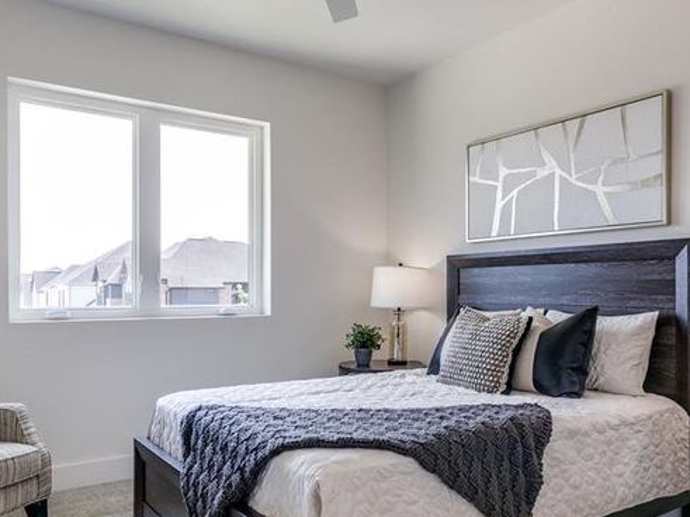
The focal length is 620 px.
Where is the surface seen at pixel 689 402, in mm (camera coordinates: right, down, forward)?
(1568, 661, 2769)

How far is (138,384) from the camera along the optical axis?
366cm

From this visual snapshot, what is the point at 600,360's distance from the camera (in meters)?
2.91

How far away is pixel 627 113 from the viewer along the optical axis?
124 inches

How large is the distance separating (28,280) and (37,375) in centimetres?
54

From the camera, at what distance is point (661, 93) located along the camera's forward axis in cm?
302

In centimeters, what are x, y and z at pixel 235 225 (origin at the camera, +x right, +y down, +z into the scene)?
(-75, -22, 424)

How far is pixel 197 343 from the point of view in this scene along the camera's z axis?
389cm

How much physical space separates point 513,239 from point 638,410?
144cm

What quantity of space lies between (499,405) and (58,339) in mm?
2456

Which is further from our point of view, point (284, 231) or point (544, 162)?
point (284, 231)

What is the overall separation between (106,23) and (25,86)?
59cm

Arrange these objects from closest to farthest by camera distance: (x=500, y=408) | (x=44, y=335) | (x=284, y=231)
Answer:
1. (x=500, y=408)
2. (x=44, y=335)
3. (x=284, y=231)

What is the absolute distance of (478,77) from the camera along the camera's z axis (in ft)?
13.4

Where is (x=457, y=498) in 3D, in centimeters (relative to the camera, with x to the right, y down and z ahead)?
(35, 74, 186)

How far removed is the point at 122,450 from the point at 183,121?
2091 millimetres

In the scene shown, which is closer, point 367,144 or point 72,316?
point 72,316

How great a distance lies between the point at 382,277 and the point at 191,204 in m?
1.37

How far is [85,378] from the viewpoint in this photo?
11.5 ft

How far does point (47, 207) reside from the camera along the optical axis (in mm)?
3543

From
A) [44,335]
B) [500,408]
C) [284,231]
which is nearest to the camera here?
[500,408]

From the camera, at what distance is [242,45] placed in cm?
406

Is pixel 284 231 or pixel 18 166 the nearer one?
pixel 18 166
